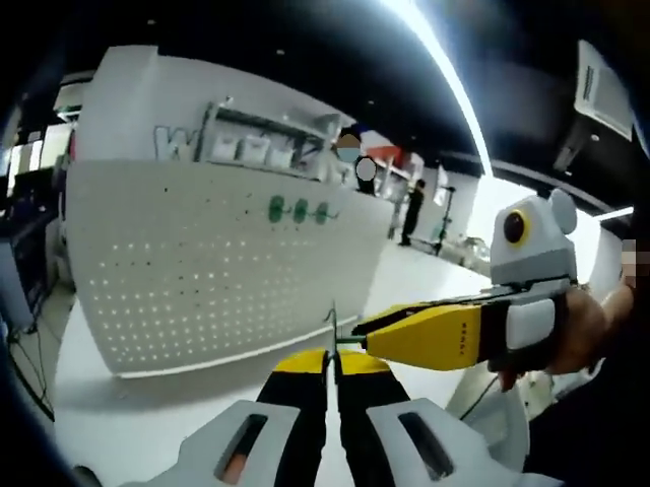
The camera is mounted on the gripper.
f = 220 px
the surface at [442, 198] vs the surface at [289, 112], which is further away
the surface at [289, 112]
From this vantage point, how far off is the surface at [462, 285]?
about 1.18 m
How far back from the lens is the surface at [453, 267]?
about 1.62 m
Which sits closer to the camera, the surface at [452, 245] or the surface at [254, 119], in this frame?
the surface at [254, 119]
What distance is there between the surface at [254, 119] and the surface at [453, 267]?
about 2.52 m
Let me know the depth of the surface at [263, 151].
about 2.04 m
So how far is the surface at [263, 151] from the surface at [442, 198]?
about 1.98 m
